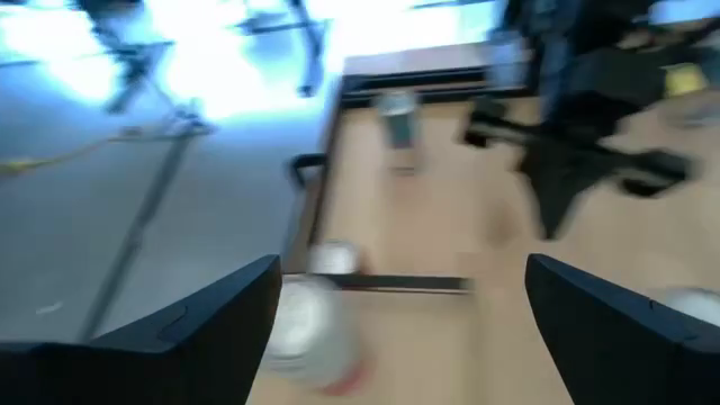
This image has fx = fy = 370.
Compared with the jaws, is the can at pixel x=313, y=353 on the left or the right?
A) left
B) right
A)
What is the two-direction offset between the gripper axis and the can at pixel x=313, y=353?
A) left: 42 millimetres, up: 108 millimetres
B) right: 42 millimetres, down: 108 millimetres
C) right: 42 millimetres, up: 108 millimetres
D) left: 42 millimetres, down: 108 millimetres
D)
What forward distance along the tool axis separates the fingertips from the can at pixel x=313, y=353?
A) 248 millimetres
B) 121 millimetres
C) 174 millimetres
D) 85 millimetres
D)
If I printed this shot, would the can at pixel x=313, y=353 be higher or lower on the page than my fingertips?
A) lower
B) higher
A)
